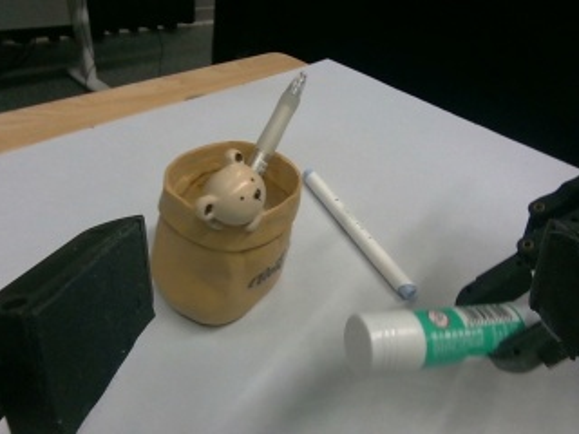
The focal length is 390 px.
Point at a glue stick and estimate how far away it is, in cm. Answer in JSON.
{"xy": [433, 331], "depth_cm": 16.4}
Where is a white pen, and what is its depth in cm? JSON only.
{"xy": [359, 234], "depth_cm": 30.0}
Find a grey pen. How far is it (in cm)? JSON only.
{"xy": [279, 123], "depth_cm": 22.7}
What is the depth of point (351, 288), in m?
0.270
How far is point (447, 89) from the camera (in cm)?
104.8
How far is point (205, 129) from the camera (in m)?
0.393
